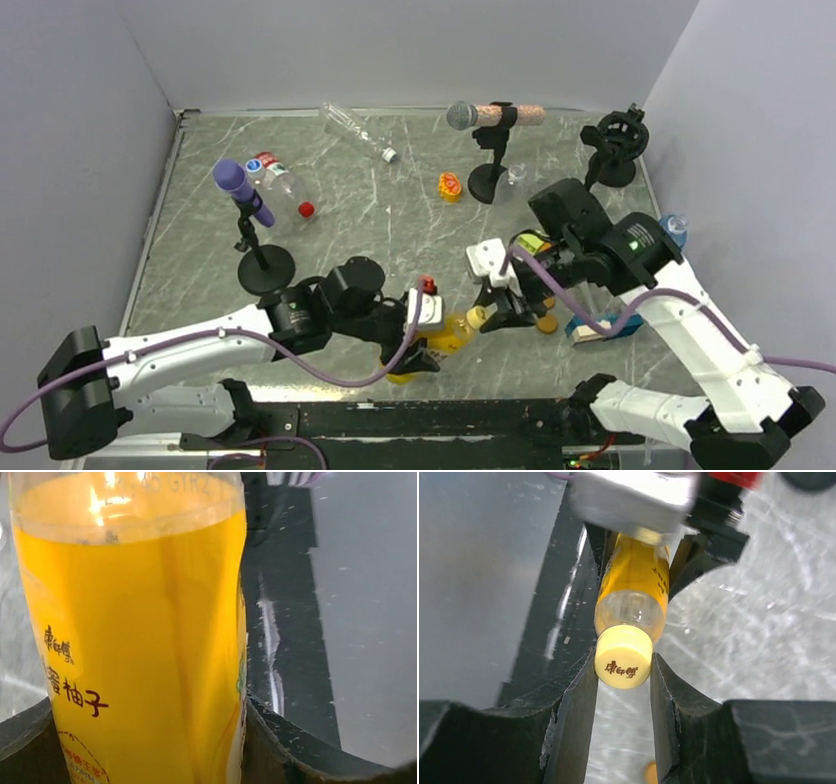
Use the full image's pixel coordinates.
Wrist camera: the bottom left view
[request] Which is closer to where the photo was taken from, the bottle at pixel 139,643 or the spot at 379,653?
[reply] The bottle at pixel 139,643 is closest.
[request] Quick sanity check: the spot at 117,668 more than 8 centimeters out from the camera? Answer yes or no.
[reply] no
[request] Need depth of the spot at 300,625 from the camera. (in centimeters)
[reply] It's roughly 33.6 centimeters from the lens.
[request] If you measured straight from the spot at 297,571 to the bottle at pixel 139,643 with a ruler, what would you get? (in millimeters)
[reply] Roughly 308 millimeters in a straight line.
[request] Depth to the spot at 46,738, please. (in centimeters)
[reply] The depth is 8.8 centimeters.
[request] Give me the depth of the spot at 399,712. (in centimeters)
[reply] About 33.0 centimeters.
